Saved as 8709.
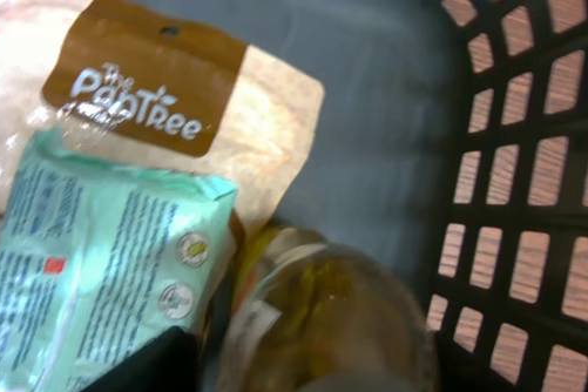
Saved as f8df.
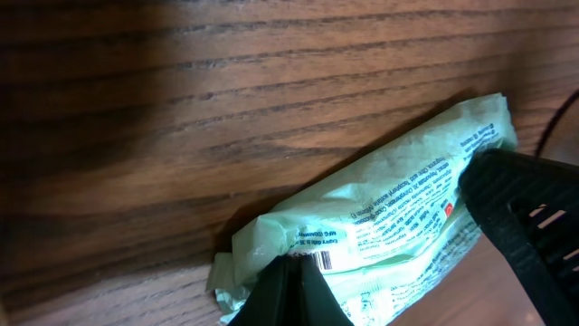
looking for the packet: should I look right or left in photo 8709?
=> left
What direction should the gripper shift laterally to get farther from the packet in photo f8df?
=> left
